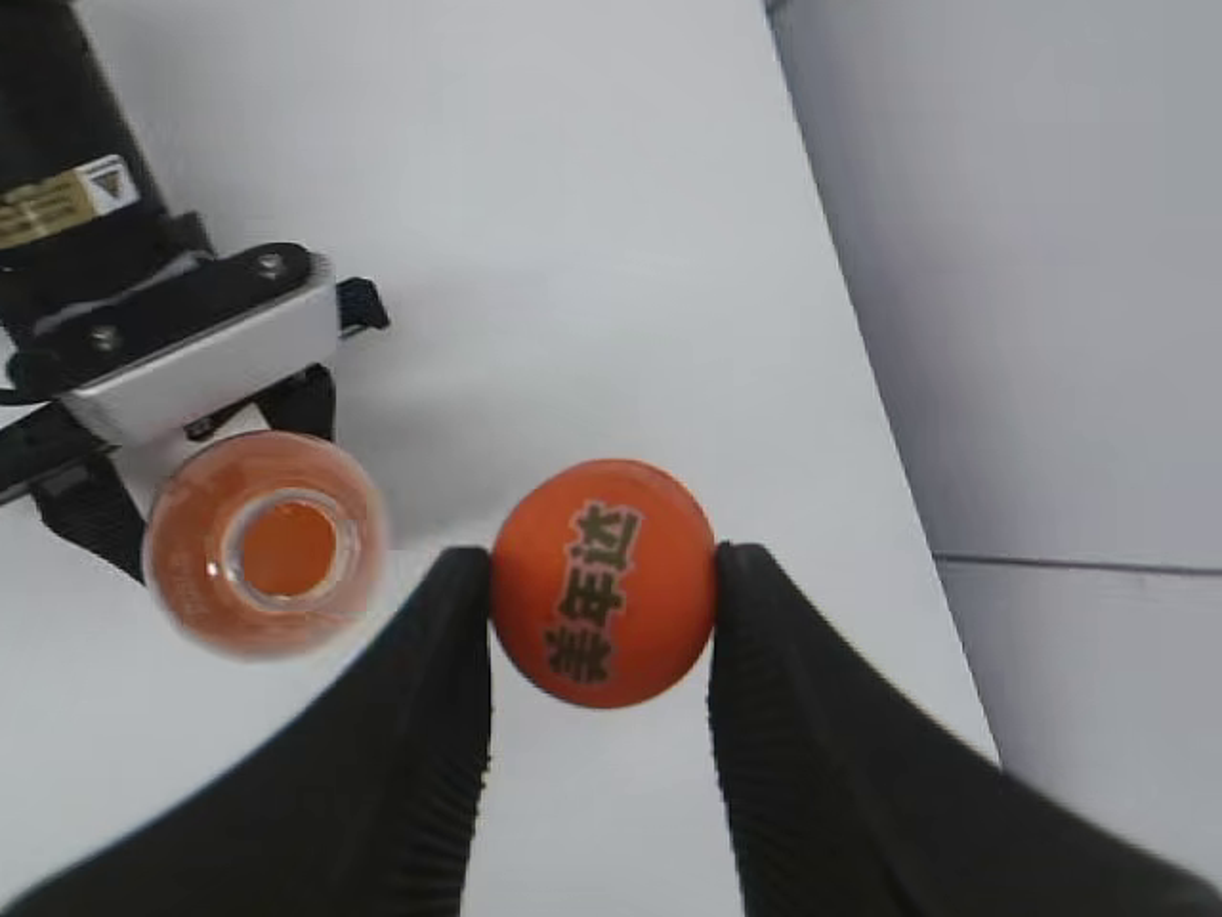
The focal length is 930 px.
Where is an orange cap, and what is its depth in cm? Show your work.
Location: (604, 581)
Endpoints: (603, 459), (603, 709)
Span in the image = 709 − 459 = 250 px
Real span ≈ 3.1 cm
Depth = focal length × real span / span in the image = 930 × 3.1 / 250 = 11.5 cm
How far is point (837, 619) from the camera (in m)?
0.524
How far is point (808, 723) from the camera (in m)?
0.078
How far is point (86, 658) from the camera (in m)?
0.388
